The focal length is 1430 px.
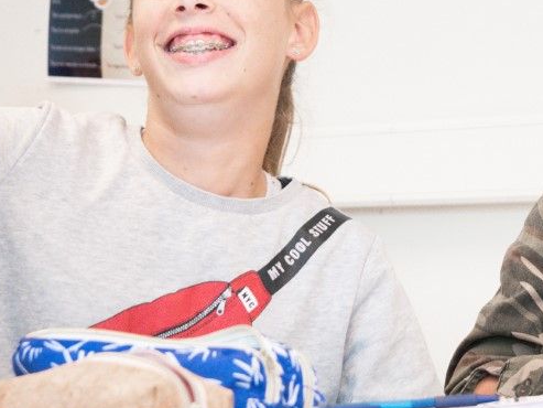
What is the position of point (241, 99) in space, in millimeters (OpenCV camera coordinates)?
(-33, -116, 1599)

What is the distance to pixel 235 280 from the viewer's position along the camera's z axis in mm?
1467

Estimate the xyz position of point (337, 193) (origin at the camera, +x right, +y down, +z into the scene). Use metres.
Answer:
(0.12, -0.02, 2.61)

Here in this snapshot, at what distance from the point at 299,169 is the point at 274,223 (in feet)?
3.78

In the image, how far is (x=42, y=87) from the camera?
3.10 metres

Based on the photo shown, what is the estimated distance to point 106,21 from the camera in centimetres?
298

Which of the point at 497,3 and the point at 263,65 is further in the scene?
the point at 497,3

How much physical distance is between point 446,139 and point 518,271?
0.85 metres

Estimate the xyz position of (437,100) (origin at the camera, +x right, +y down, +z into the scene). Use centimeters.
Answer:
(30, -18, 254)

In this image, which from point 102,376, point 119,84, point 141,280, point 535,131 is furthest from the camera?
point 119,84

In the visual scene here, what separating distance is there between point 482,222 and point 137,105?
0.83 meters

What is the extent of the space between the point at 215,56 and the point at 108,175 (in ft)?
0.63

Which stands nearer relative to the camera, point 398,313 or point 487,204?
point 398,313

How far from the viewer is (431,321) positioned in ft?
8.40

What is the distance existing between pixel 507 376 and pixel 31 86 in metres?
1.83

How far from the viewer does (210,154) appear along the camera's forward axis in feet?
5.21

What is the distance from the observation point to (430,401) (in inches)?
41.0

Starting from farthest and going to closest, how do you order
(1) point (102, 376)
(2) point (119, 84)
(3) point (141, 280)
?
(2) point (119, 84), (3) point (141, 280), (1) point (102, 376)

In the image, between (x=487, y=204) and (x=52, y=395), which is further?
(x=487, y=204)

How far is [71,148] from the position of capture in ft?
4.99

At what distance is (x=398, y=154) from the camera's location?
100 inches

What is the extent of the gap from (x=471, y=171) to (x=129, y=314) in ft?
3.73

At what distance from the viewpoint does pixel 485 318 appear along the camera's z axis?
1623 millimetres
